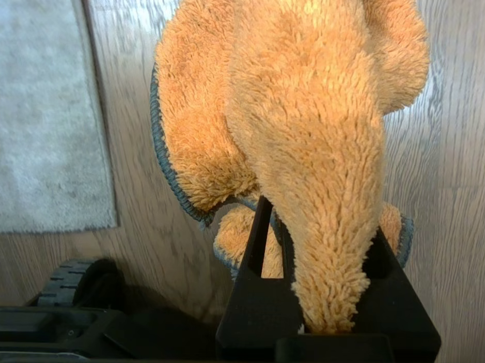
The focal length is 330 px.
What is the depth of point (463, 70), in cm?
48.6
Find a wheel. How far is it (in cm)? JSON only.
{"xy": [84, 284], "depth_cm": 48.1}
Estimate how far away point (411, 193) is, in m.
0.53
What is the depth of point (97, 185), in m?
0.53
